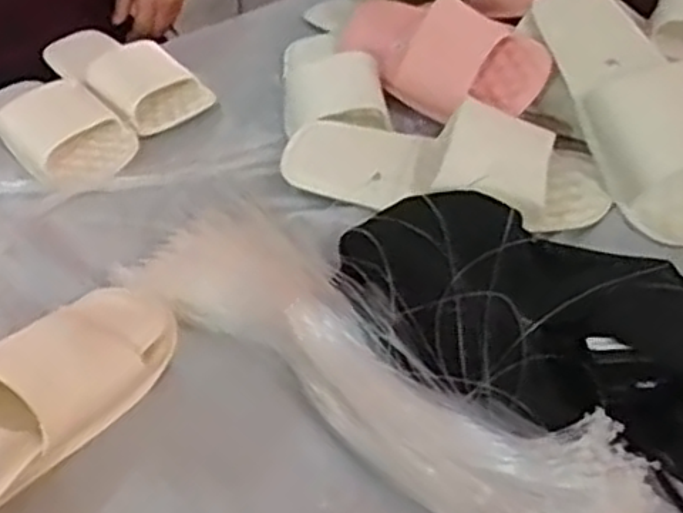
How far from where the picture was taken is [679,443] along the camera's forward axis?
0.541 m

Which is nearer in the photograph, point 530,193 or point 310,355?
point 310,355

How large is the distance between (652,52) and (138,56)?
495 millimetres

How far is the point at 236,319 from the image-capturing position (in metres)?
0.644

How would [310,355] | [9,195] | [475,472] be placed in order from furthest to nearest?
[9,195]
[310,355]
[475,472]

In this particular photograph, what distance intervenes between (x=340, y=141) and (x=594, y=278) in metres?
0.247

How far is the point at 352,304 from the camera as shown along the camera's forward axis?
636 mm

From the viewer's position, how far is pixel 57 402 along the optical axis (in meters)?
0.555

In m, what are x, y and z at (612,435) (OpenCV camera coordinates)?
(0.159, 0.105, 0.522)

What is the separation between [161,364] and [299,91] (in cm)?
34.2

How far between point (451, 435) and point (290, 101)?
0.430 metres

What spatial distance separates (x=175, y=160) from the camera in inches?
32.08

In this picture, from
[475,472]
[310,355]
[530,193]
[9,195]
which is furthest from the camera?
[9,195]

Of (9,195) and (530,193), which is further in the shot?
(9,195)

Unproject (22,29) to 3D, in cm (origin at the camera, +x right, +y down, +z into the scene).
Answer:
(-39.9, -28.3, 109.2)

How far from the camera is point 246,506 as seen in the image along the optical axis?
543mm

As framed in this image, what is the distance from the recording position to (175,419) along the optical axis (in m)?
0.597

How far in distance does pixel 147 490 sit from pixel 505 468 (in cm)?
22.7

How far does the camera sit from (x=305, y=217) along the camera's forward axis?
75.6 cm

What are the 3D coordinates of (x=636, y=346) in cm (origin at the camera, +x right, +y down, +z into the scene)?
(18.4, 5.6, 55.5)

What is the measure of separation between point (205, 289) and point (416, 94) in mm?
318

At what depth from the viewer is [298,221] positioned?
751 millimetres

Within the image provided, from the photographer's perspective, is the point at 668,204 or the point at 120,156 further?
the point at 120,156
